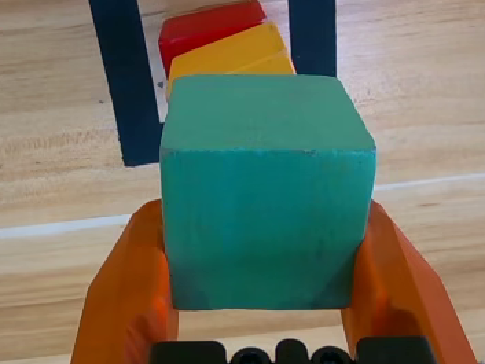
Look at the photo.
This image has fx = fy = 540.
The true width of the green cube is 0.039 m.
